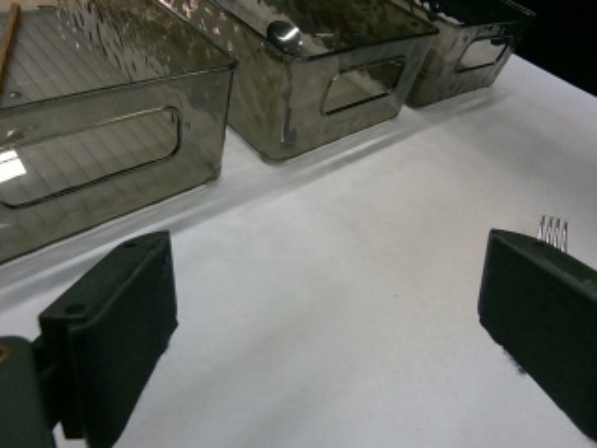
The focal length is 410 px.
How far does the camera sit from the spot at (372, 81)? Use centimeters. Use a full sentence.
From where the picture was taken, the spot at (372, 81) is about 35.7 centimeters away.
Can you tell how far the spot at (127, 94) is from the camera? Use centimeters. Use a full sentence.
The camera is separated from the spot at (127, 94) by 16.8 centimeters.
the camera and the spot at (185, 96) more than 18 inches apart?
No
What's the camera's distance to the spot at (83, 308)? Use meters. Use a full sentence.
The camera sees the spot at (83, 308) at a depth of 0.066 meters.
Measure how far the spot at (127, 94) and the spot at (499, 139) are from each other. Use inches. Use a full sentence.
The distance separating the spot at (127, 94) and the spot at (499, 139) is roughly 13.0 inches.
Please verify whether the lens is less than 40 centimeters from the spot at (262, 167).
Yes
